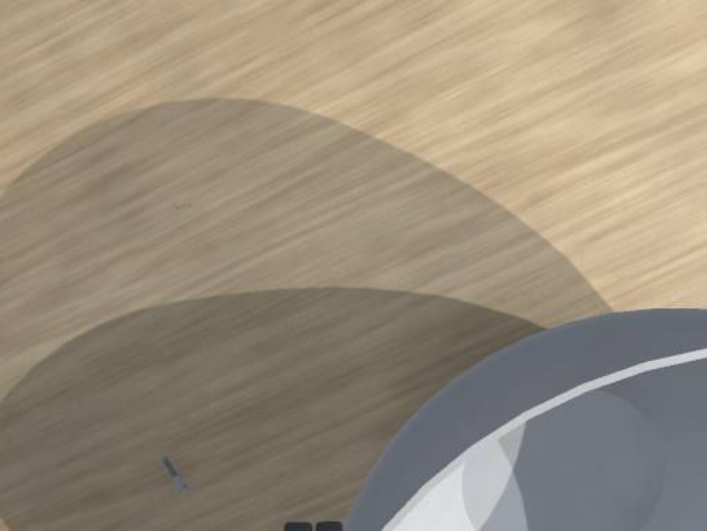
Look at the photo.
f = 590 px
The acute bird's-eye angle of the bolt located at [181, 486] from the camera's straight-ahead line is 22 degrees.
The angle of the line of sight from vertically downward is 13 degrees.
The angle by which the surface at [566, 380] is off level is 88 degrees.
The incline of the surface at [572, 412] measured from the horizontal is 0 degrees.
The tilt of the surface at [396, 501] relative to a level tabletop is 89 degrees.
